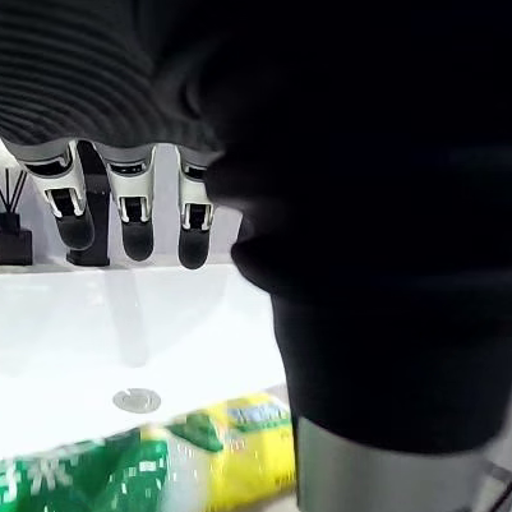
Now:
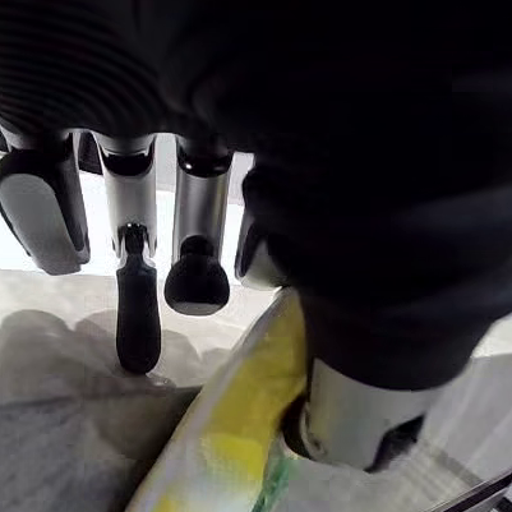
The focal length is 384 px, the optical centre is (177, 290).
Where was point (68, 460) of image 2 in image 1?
out of view
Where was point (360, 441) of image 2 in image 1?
on the gripper
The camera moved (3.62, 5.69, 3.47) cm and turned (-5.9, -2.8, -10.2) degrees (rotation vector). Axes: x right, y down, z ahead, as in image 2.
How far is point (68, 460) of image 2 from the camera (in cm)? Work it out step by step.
Same point in image 1: out of view, so can't triangulate
Depth ≈ 11.6 cm
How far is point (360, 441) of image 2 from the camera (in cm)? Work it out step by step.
Same point in image 1: it moves with the camera, so can't triangulate
Depth ≈ 7.7 cm
